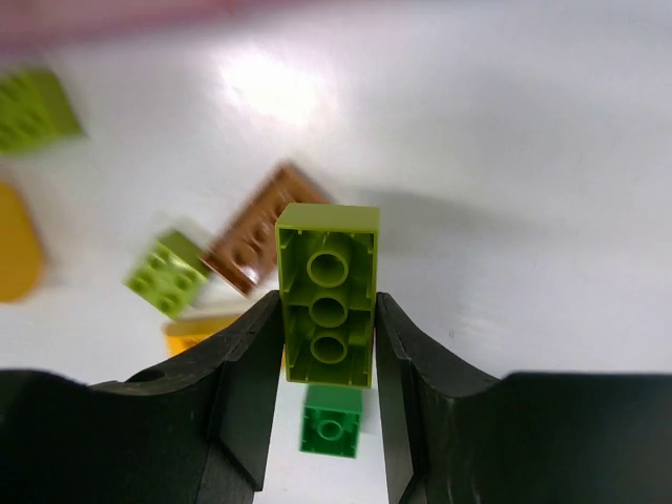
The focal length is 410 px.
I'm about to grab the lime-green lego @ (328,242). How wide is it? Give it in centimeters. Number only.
3.0
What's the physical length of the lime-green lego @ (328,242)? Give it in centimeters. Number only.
6.3
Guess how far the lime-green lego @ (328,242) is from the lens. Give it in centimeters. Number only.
12.7
